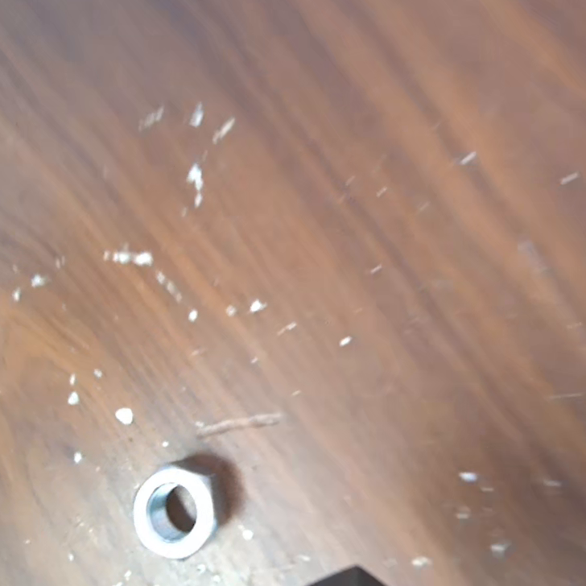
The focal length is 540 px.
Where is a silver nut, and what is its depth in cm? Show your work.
Pixel: (178, 526)
Edge pixels: (143, 544), (213, 474)
Apparent span = √((213 - 143)² + (544 - 474)²) = 99 px
Real span ≈ 2.9 cm
Depth = focal length · real span / apparent span = 540 · 2.9 / 99 = 15.8 cm
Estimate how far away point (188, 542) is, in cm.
16.2
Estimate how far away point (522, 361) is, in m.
0.16
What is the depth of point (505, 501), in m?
0.16
